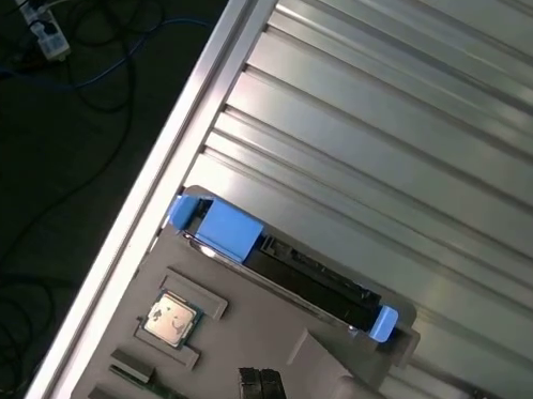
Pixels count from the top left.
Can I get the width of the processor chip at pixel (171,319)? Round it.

About 3 centimeters.

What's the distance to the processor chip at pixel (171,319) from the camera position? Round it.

About 33 centimeters.

